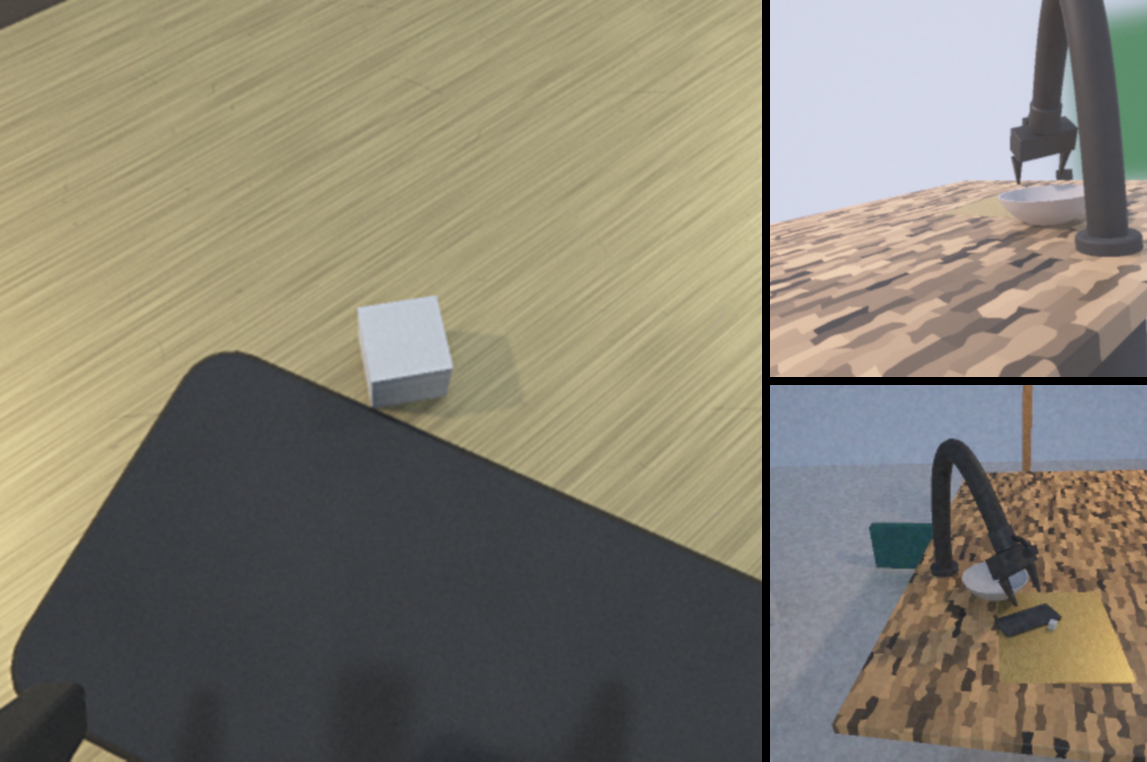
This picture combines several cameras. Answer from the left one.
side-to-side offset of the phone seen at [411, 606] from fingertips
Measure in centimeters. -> Laterally, the phone seen at [411, 606] lies away from the gripper tips by 1.0 cm to the left.
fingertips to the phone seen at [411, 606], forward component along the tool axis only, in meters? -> In the gripper's forward direction, the gap from the tips to the phone seen at [411, 606] measures 0.053 m.
